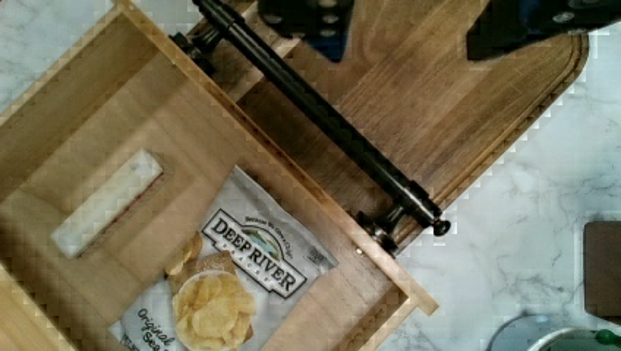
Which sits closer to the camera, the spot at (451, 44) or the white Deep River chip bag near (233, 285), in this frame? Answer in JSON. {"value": "white Deep River chip bag near (233, 285)"}
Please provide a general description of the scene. An open, light wooden drawer with a black bar handle holds a bag of Deep River chips and a small pale oblong object. Beside it, a darker brown wooden board with a rounded corner rests on a white, marble-patterned surface. Dark gripper parts are visible at the top edge, and portions of other objects appear at the lower right.
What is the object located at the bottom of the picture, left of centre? It is a bag of Deep River potato chips.
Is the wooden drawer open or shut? The wooden drawer is open, with its interior visible from above.
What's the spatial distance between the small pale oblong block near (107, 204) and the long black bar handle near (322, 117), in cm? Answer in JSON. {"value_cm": 20.9}
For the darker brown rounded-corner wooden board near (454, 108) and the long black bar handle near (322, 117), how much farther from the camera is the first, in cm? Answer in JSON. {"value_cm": 6.3}
